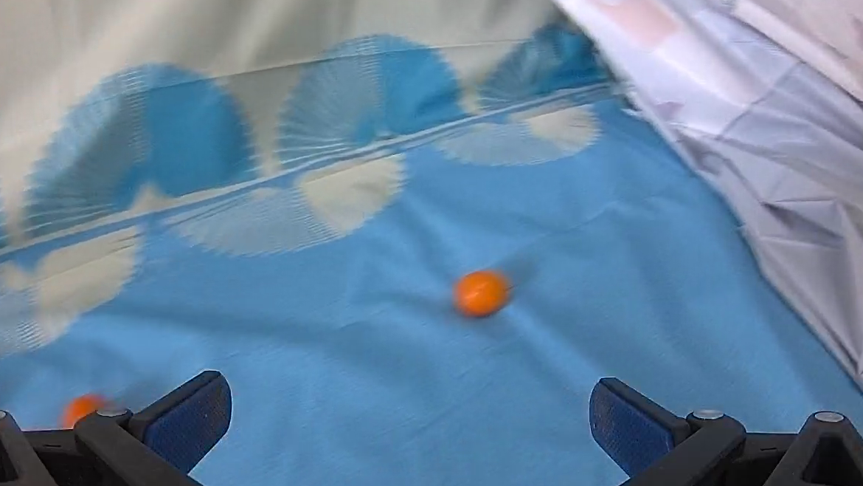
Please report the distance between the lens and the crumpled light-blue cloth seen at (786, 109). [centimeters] 48.4 cm
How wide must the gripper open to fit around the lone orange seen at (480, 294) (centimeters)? 4.4 cm
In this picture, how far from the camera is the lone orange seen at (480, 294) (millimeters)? 410 mm
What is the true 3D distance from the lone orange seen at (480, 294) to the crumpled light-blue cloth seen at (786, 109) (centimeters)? 40.6 cm
